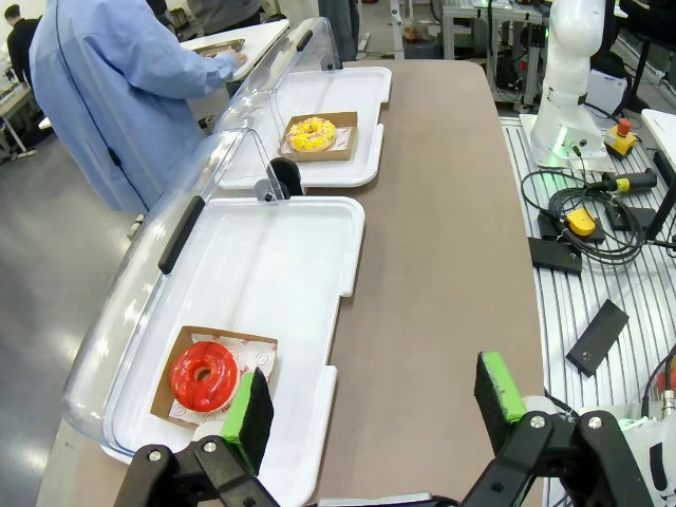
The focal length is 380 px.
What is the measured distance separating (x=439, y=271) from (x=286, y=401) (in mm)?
282

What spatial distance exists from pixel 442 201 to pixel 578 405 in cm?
43.3

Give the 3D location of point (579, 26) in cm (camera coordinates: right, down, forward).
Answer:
(50.7, -47.7, 55.4)

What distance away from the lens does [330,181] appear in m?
0.658

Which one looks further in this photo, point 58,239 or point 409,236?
point 58,239

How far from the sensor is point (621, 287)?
2.145 ft

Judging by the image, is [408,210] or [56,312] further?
[56,312]

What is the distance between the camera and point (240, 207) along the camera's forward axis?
0.616 meters

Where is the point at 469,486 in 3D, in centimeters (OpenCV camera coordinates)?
(15.5, 24.9, 35.6)

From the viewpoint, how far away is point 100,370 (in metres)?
0.333

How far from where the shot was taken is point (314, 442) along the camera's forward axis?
0.378m

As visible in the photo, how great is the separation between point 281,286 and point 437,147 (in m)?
0.441

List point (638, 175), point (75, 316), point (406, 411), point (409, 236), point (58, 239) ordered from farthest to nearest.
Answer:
1. point (58, 239)
2. point (75, 316)
3. point (638, 175)
4. point (409, 236)
5. point (406, 411)

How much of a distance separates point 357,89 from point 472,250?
1.797 feet

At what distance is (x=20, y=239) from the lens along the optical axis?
6.659ft

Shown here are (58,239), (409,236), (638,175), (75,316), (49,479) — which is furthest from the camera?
(58,239)

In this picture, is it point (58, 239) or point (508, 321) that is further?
point (58, 239)

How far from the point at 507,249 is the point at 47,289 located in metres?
2.189

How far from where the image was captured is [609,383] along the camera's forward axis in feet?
1.771

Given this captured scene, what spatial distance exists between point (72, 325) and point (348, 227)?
1.671 m

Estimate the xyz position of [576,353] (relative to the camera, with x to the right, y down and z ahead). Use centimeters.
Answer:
(44.8, 16.7, 58.5)

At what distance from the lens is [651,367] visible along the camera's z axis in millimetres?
534

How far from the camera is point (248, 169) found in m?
0.677
